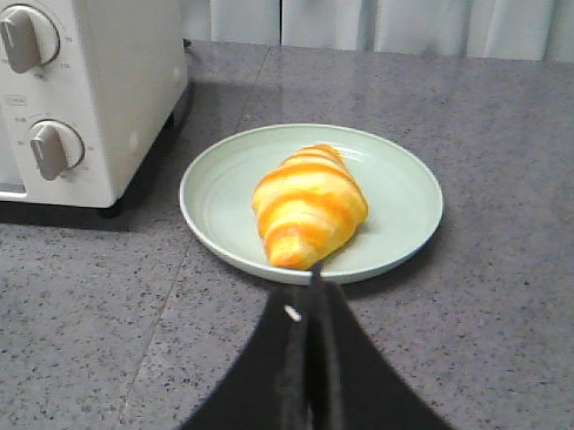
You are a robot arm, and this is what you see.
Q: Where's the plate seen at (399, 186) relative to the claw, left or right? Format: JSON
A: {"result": "right"}
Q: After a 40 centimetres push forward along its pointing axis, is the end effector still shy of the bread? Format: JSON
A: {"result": false}
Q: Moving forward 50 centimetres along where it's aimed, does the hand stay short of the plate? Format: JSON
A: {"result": false}
